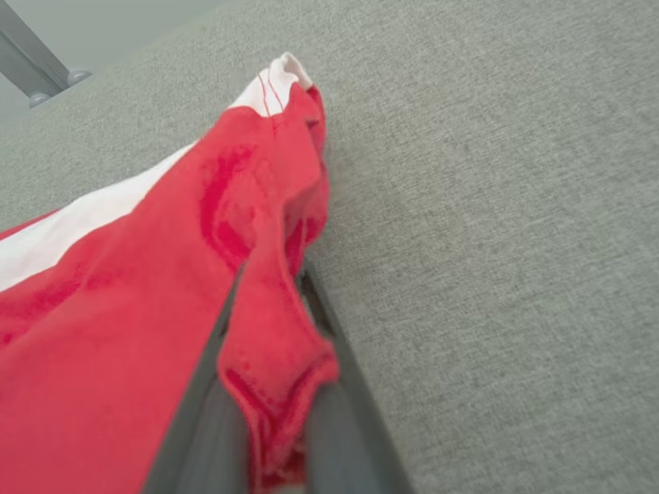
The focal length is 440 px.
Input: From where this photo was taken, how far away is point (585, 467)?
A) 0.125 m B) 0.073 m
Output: A) 0.125 m
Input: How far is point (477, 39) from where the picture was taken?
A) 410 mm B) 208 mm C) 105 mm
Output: B) 208 mm
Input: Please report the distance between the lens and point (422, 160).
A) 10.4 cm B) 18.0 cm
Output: B) 18.0 cm
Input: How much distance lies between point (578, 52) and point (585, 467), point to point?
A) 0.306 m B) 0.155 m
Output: B) 0.155 m
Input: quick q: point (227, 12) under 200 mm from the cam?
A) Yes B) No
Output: B) No
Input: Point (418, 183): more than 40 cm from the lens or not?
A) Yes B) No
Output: B) No
